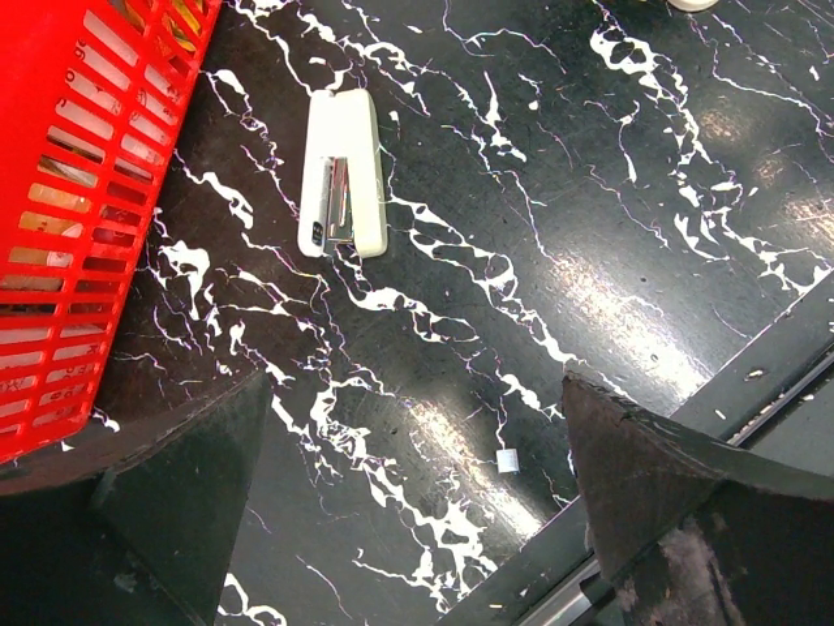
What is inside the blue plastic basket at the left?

The basket is red, not blue; it holds assorted items.

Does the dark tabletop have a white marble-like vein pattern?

Yes, white veins run across the dark surface.

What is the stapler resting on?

The black marble-patterned surface.

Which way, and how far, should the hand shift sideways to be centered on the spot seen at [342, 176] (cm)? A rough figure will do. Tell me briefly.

Around 5 cm left.

